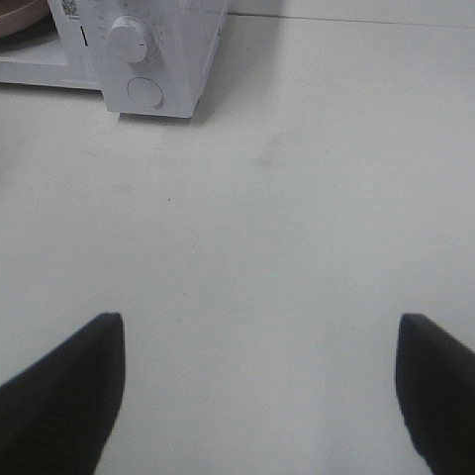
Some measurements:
1. How much is the width of the round recessed button seen at (144, 91)? No need to be exact. Reply in plain English.
35 mm, roughly.
